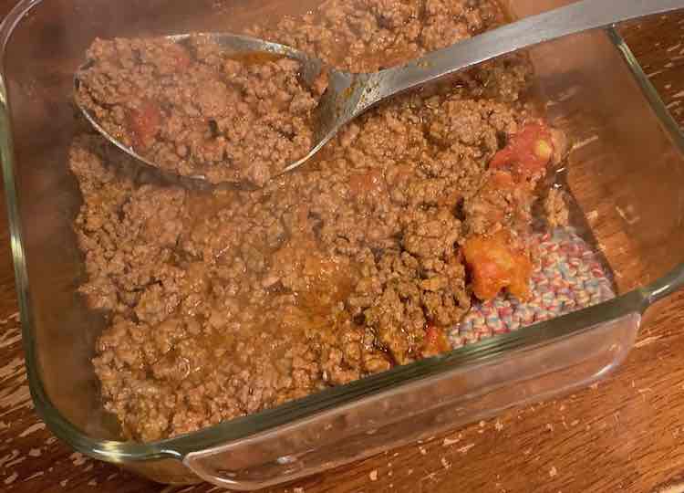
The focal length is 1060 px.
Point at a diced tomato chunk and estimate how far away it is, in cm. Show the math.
Pixel: (497, 266)
Edge pixels: (470, 238), (528, 297)
Size in pixels = sqrt((528 - 470)**2 + (297 - 238)**2) = 83 px
Physical size ~ 2.8 cm
Depth = focal length * physical size / size in pixels = 1060 * 2.8 / 83 = 35.8 cm
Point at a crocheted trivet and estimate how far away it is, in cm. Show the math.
Pixel: (547, 285)
Edge pixels: (452, 343), (598, 257)
Size in pixels = sqrt((598 - 452)**2 + (343 - 257)**2) = 169 px
Physical size ~ 5.8 cm
Depth = focal length * physical size / size in pixels = 1060 * 5.8 / 169 = 36.4 cm
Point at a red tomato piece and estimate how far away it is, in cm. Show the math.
Pixel: (526, 151)
Edge pixels: (491, 167), (550, 135)
Size in pixels = sqrt((550 - 491)**2 + (167 - 135)**2) = 67 px
Physical size ~ 2.4 cm
Depth = focal length * physical size / size in pixels = 1060 * 2.4 / 67 = 38.0 cm
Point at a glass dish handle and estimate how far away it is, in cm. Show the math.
Pixel: (417, 411)
Edge pixels: (202, 477), (636, 334)
Size in pixels = sqrt((636 - 202)**2 + (477 - 334)**2) = 457 px
Physical size ~ 14.6 cm
Depth = focal length * physical size / size in pixels = 1060 * 14.6 / 457 = 33.9 cm
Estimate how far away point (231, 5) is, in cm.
42.0
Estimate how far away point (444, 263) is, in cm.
36.8
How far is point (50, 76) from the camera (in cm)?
38.6
